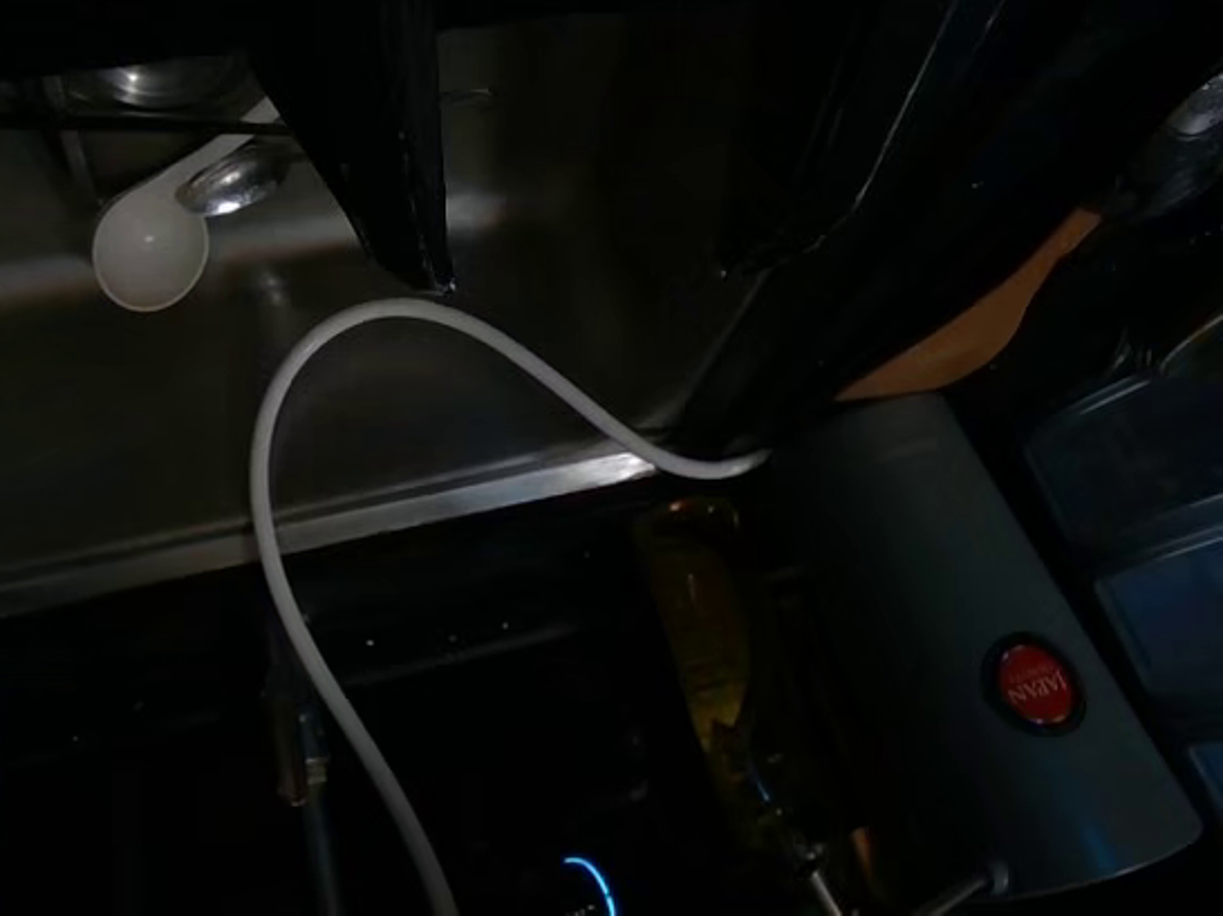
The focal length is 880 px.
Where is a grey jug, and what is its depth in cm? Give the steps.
Position in the image: (988, 673)
Opposite edges: (865, 721), (1065, 598)
Apparent size = √((1065 - 865)² + (721 - 598)²) = 235 px
Real size ≈ 12.2 cm
Depth = focal length · real size / apparent size = 880 · 12.2 / 235 = 45.7 cm
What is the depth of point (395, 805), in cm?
43.5
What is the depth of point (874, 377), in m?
0.441
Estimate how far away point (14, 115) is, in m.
0.445
